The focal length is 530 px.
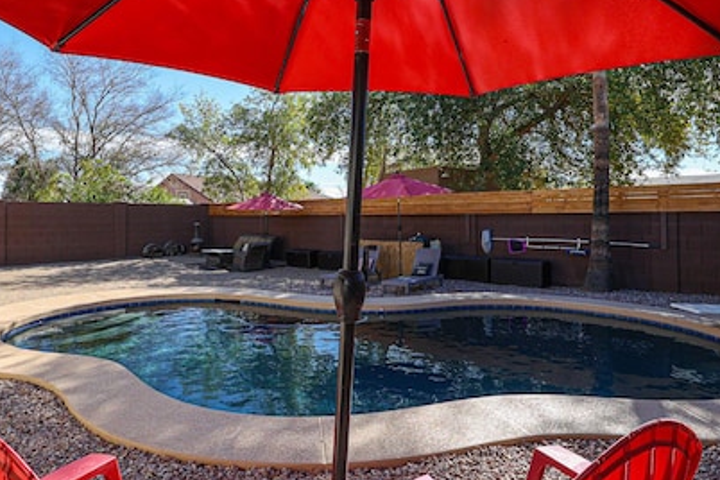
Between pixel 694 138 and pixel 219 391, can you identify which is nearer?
pixel 219 391

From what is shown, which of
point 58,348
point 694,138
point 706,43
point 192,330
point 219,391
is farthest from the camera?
point 694,138

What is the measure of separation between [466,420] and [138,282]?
28.9ft

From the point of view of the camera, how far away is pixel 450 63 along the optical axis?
2.93m

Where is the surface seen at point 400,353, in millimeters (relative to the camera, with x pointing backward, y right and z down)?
(-6403, 458, 1338)

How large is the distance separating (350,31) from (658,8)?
1.39 m

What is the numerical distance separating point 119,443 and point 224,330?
167 inches

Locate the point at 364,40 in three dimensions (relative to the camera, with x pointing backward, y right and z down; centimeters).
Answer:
(-157, 1, -61)

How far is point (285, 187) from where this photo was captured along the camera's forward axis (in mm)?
23651

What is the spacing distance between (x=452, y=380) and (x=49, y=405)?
143 inches

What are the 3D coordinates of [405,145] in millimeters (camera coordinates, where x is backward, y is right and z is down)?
(-15096, 1266, -2704)

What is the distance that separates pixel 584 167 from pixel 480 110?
3217 millimetres

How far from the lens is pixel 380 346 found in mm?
6661

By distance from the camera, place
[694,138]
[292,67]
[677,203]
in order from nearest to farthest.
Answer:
[292,67], [677,203], [694,138]

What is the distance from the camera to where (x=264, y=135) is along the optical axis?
22296mm

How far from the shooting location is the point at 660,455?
153 cm

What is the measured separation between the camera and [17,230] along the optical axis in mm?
13735

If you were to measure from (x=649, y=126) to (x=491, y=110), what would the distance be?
132 inches

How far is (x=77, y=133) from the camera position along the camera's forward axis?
22296 millimetres

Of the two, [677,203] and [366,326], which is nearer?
[366,326]

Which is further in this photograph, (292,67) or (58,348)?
(58,348)

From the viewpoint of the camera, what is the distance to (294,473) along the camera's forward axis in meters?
2.85

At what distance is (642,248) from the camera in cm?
980
